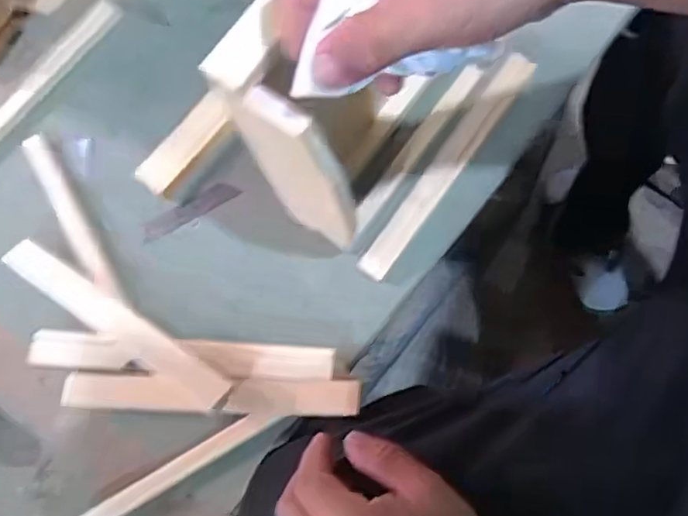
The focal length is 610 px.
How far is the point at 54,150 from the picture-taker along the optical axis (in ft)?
1.825

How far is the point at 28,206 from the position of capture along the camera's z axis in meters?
0.542

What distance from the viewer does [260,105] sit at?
0.332m

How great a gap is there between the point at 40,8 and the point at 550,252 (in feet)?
2.375

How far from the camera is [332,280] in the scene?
50.1 centimetres

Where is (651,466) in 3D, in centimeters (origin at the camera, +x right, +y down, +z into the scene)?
(20.4, 13.8, 37.5)

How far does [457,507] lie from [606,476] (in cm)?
11.3

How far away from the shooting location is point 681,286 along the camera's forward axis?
43.8 centimetres

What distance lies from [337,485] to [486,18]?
25.0cm

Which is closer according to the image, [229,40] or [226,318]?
[229,40]

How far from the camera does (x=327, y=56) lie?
289 mm

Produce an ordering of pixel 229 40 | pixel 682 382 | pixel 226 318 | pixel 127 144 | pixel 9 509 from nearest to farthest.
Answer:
pixel 229 40, pixel 682 382, pixel 226 318, pixel 127 144, pixel 9 509

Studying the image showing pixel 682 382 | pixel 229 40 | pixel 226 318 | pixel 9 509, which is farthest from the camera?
pixel 9 509

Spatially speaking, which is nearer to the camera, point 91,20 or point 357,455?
point 357,455

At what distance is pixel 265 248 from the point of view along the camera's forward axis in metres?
0.514

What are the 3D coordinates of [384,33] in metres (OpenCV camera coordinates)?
(0.019, -0.098, 0.278)

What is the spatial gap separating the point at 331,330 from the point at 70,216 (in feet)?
0.758

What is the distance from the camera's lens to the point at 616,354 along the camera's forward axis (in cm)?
42.5

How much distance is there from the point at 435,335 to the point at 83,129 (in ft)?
1.826

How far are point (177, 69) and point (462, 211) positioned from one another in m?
0.289

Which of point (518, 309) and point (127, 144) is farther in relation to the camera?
point (518, 309)

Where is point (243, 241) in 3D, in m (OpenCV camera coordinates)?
(-0.080, -0.012, 0.518)

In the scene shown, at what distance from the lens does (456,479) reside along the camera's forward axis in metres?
0.395
